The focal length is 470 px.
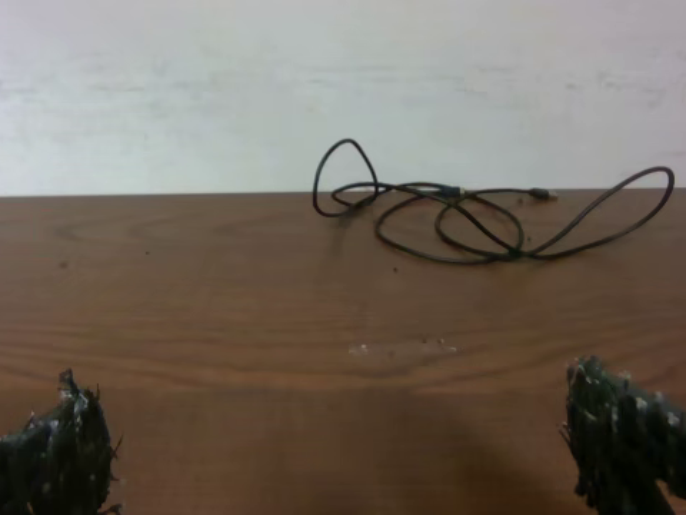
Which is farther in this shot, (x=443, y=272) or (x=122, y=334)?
(x=443, y=272)

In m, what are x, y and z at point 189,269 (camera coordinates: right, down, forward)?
(-0.153, 0.012, 0.454)

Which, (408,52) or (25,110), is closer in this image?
(408,52)

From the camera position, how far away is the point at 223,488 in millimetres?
258

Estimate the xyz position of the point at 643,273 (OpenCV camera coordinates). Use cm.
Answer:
(27.7, 1.5, 43.7)

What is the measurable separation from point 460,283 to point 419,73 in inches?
10.30

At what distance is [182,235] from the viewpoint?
51.6 centimetres

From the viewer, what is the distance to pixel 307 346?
35.8 cm

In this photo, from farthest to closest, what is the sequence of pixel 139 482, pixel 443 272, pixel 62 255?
pixel 62 255
pixel 443 272
pixel 139 482

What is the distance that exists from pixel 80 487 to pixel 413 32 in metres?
0.538

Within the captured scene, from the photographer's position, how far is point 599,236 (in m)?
0.499

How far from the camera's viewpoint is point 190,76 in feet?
1.776

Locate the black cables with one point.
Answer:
(442,189)

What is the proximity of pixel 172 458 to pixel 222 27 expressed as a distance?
17.83 inches

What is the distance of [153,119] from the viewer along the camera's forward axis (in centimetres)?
56.6

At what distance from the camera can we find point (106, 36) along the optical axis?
52.1 centimetres

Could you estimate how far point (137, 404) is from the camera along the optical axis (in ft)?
1.017

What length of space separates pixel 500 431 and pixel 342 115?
402mm
